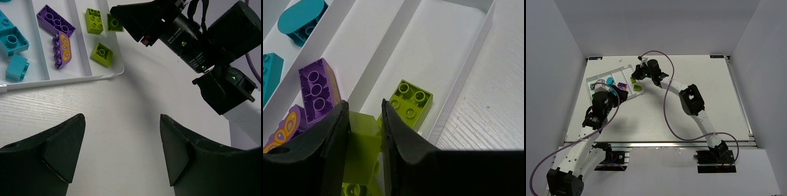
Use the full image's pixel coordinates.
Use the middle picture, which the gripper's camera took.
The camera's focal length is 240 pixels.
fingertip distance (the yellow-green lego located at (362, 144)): 0.9 inches
